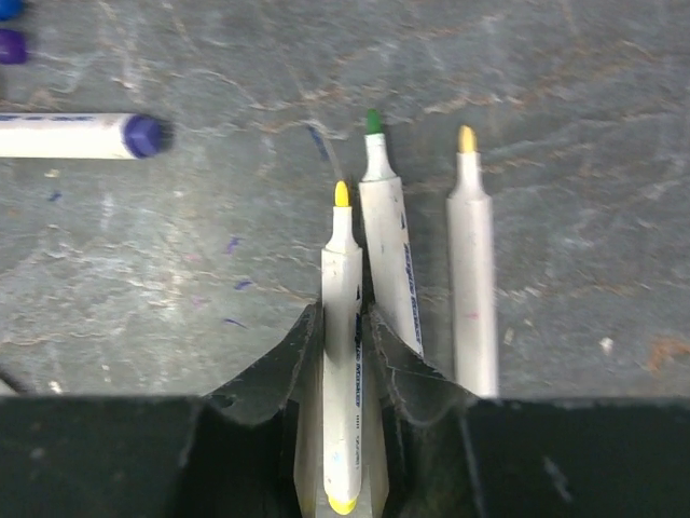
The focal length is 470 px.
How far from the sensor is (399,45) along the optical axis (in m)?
0.14

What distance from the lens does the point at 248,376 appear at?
3.50 inches

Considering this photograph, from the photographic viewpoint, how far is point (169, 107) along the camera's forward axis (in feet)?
0.47

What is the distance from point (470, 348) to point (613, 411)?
115 millimetres

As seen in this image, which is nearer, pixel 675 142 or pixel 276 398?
pixel 276 398

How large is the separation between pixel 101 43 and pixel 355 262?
10.0 cm

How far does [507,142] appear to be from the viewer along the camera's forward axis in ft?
0.46

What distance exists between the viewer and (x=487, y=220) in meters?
0.14

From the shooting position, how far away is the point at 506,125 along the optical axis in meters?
0.14

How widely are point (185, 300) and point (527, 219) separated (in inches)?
4.47

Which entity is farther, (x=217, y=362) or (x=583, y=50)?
(x=217, y=362)

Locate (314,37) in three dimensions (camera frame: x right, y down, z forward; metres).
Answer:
(-0.009, -0.065, 0.136)

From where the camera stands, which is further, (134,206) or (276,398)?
(134,206)

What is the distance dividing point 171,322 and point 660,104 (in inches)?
6.59

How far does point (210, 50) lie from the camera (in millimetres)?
138

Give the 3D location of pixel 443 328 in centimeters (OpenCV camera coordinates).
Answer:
(3.3, 2.3, 15.4)

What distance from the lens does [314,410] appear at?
9.8 cm
